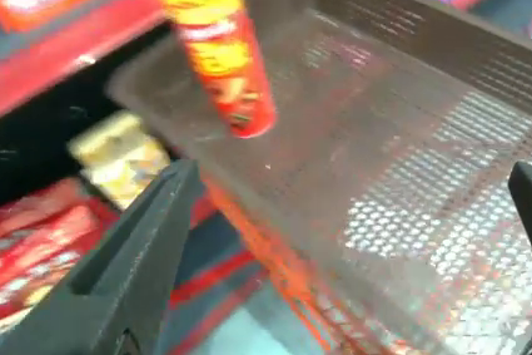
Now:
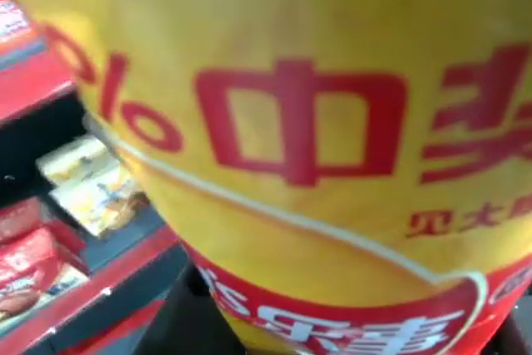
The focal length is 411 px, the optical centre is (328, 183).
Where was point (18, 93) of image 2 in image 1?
[45, 66]
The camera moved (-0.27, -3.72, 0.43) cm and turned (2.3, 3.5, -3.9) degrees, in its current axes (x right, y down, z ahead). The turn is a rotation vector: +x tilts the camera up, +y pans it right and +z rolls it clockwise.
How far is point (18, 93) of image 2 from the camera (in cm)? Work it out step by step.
Same point in image 1: (45, 66)
Lens distortion: small
Corrected for the turn = (45, 66) rotated by (-2.3, -3.5, 3.9) degrees = (19, 58)
Disparity in y = 58 - 93 = -35 px
Pixels from centre = 58 - 183 = -125 px
Depth = (focal length · move down - pixels from centre · move ahead) / disparity = (411 · (-3.72) - (-125) · 0.43) / (-35) = (-1528.92 - (-53.75)) / (-35) = -1475.17 / (-35) = 42.1 cm
